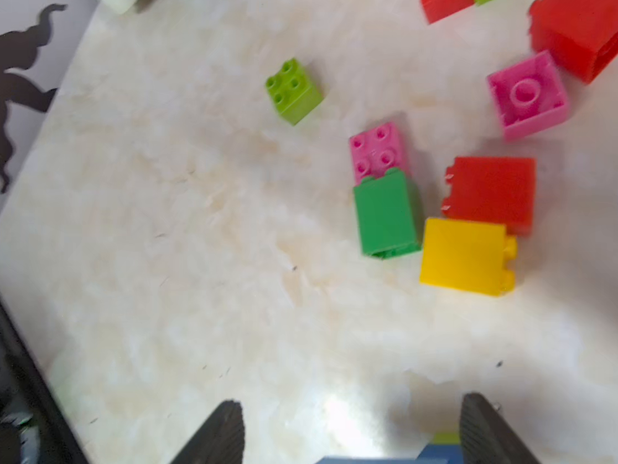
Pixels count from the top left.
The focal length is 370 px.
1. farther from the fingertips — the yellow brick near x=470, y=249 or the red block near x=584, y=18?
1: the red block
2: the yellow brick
1: the red block
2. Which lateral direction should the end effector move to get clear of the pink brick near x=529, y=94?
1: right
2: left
2: left
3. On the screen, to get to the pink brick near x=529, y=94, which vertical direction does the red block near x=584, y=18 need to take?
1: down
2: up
1: down
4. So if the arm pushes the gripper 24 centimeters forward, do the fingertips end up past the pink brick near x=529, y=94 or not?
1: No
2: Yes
2: Yes
